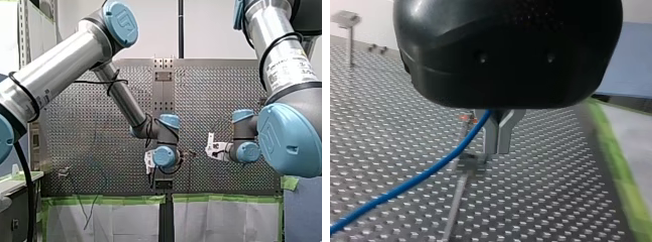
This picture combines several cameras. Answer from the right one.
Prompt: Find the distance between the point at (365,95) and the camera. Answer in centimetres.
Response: About 56.6 cm

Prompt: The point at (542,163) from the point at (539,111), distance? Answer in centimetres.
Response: About 19.9 cm

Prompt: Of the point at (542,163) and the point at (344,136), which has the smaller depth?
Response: The point at (344,136)

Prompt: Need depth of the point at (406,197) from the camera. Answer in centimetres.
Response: About 37.6 cm

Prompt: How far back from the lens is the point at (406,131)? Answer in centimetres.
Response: About 49.8 cm

